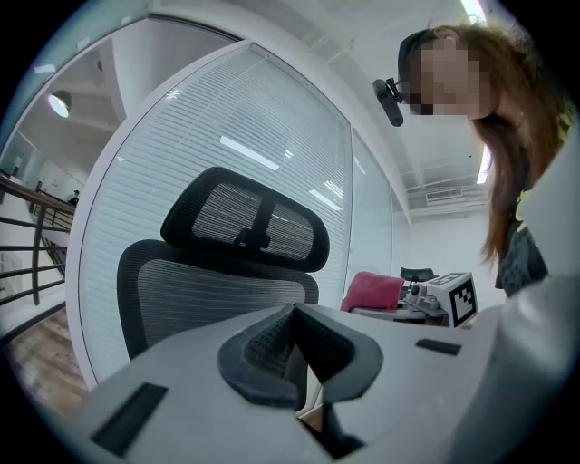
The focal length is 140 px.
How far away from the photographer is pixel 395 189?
1.907m

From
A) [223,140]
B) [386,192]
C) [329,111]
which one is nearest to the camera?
[223,140]

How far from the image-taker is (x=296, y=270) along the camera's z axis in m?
0.357

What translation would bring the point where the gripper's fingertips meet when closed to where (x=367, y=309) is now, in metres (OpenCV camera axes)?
(0.099, 0.053, 0.053)

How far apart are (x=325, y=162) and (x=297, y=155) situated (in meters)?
0.222

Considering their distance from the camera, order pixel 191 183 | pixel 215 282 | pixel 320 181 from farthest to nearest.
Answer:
1. pixel 320 181
2. pixel 215 282
3. pixel 191 183

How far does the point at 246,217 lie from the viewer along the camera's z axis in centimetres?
25.6

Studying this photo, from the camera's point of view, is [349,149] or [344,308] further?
[349,149]

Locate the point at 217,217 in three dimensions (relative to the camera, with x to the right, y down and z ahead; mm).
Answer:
(-127, -27, 216)

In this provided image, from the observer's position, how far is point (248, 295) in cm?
32.2

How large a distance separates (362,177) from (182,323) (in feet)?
4.388

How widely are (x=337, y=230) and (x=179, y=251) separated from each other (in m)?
0.695

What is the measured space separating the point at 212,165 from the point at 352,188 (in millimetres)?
840

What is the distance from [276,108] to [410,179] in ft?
11.903

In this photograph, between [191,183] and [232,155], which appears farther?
[232,155]

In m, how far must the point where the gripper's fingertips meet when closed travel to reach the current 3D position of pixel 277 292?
0.294

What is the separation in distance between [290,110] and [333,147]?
1.247ft

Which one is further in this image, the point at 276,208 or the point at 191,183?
the point at 276,208

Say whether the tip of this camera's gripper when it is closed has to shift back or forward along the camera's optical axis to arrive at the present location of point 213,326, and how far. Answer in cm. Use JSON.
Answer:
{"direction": "back", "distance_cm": 4.2}

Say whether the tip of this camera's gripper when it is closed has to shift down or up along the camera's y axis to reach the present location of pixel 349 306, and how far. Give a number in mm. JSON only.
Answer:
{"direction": "down", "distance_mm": 54}

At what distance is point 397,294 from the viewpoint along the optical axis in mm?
157

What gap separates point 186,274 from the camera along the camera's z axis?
0.792 feet

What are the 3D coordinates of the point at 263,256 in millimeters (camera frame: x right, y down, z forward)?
(-63, 51, 302)

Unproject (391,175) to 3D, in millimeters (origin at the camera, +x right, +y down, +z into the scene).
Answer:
(1641, -953, 1838)

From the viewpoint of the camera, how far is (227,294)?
0.290 meters

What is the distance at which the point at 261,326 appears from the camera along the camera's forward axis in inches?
2.86

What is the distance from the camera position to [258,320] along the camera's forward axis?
8.0 centimetres
